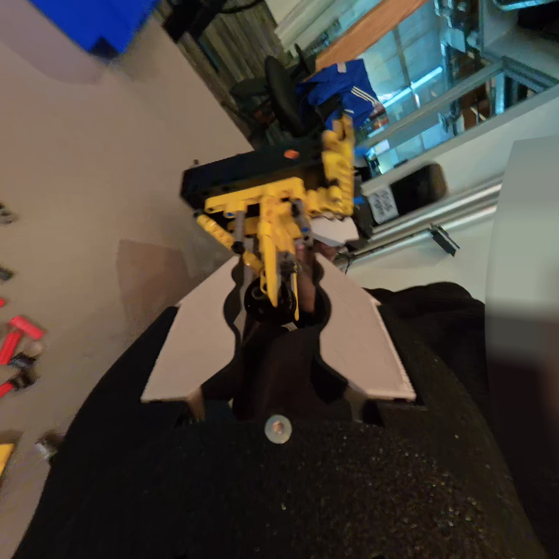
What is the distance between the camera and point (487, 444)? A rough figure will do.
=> 2 inches
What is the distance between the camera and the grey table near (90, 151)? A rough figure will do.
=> 8 inches
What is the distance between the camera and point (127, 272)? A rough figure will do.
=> 7 inches
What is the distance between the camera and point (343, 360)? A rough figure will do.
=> 3 inches
